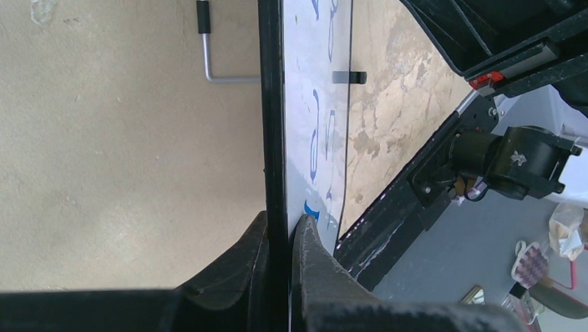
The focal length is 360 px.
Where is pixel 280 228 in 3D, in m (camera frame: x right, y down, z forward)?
(-0.004, 0.019, 0.109)

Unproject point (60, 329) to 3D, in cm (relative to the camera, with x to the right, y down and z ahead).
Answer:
(-2.1, 1.5, 3.3)

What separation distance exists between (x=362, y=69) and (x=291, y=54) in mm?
324

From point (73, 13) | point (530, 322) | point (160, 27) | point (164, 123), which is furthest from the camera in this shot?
point (530, 322)

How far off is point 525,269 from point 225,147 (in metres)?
0.747

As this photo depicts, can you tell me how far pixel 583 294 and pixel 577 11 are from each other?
125.6 cm

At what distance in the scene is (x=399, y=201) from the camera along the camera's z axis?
0.500 m

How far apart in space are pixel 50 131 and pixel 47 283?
126 mm

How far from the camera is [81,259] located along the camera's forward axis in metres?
0.306

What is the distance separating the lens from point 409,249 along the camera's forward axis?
540mm

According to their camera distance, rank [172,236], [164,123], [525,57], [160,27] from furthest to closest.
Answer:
1. [172,236]
2. [164,123]
3. [160,27]
4. [525,57]

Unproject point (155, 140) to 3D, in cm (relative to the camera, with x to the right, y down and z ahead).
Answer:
(-11.8, -2.2, 31.0)

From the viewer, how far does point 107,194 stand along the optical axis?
0.991 ft

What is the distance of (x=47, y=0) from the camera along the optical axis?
24.7 cm

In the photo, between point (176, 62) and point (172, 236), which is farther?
point (172, 236)

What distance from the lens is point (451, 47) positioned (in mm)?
210

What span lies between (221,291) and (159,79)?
26.4 centimetres

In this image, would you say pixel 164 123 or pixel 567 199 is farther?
pixel 567 199

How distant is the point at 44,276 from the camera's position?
0.966 feet

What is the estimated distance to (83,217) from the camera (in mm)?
297

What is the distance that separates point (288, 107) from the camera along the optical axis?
104mm

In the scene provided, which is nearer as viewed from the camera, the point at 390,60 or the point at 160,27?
the point at 160,27

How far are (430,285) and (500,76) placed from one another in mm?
487
